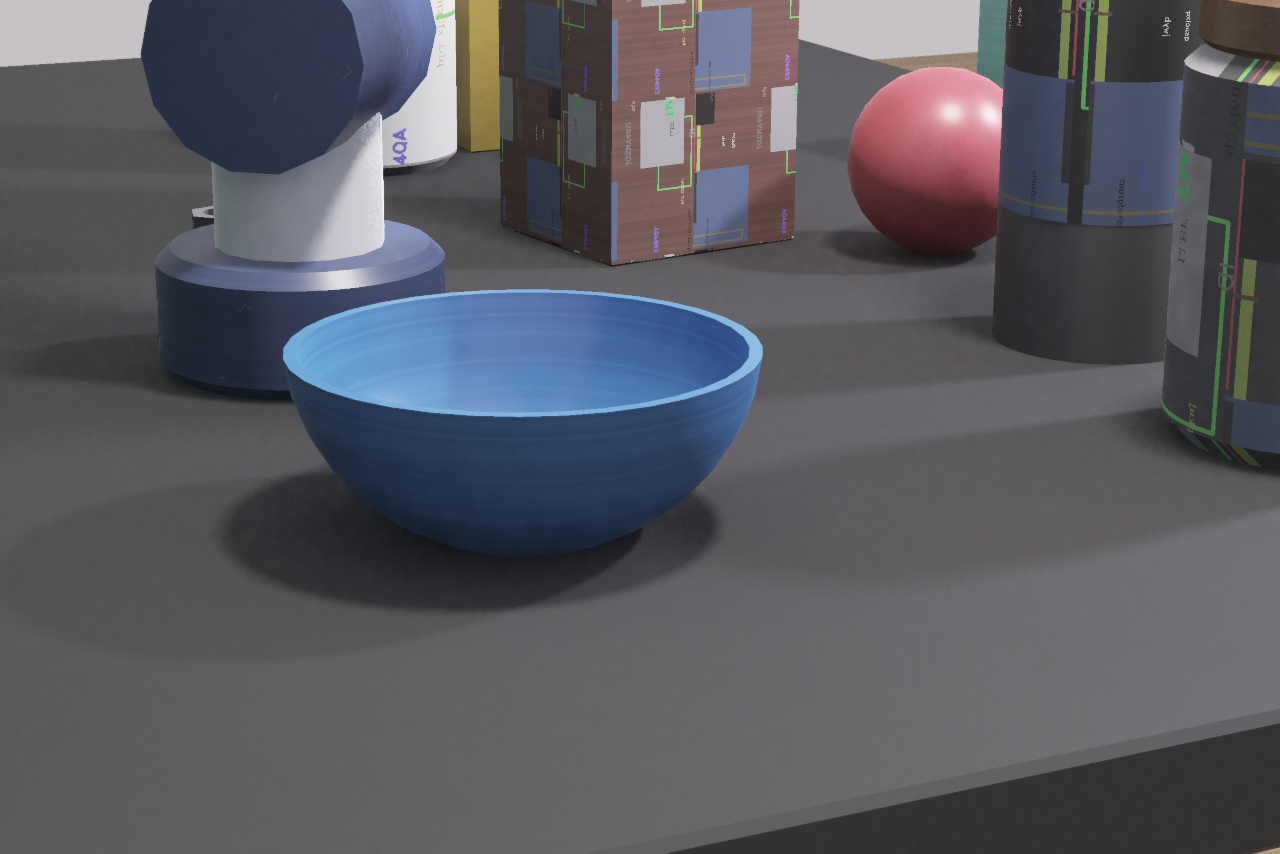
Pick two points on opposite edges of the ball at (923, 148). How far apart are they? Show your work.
Physical span ~ 5.9 cm
Opposite edges: (919, 251), (927, 68)
Span in pixels = sqrt((927 - 919)**2 + (251 - 68)**2) = 183 px
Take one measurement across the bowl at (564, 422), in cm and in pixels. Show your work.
Physical span ~ 9.6 cm
Opposite edges: (303, 422), (742, 422)
Span in pixels = 742 - 303 = 439 px
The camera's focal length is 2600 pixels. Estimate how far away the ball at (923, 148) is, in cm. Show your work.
Depth = focal length * physical span / span in pixels = 2600 * 5.9 / 183 = 83.8 cm
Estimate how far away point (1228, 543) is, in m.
0.590
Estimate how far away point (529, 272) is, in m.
0.834
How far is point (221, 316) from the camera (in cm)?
68.7
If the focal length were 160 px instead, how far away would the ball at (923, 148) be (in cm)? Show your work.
Depth = focal length * physical span / span in pixels = 160 * 5.9 / 183 = 5.2 cm
